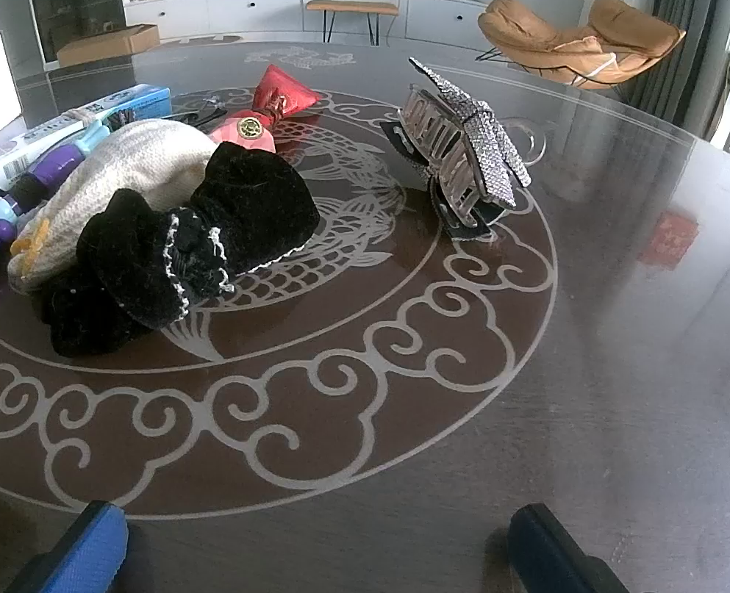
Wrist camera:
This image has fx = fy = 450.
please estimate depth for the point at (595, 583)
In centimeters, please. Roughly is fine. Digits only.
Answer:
7
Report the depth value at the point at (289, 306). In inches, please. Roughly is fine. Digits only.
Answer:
6
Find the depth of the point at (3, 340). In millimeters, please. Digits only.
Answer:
139
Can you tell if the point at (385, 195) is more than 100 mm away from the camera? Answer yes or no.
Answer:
yes
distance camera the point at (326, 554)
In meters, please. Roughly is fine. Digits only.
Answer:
0.10
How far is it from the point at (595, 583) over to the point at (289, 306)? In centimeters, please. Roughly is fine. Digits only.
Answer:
13
